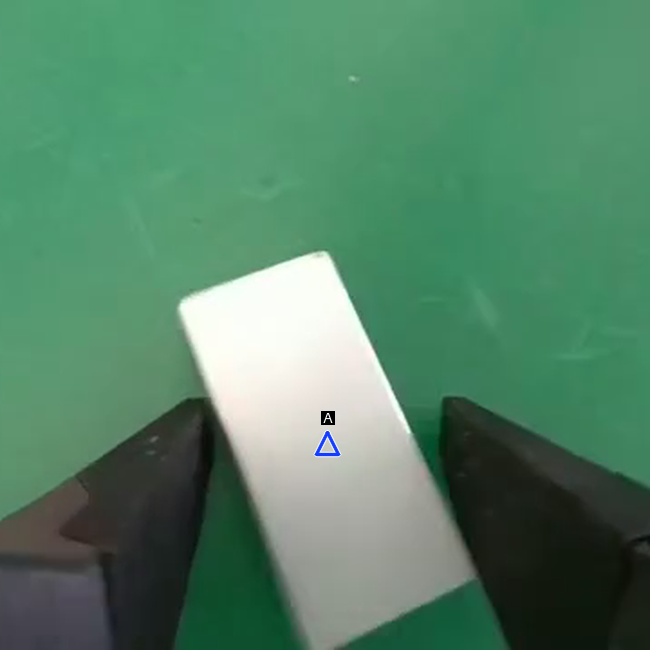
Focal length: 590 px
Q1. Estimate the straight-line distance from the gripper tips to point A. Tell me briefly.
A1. The gap is 0.6 inches.

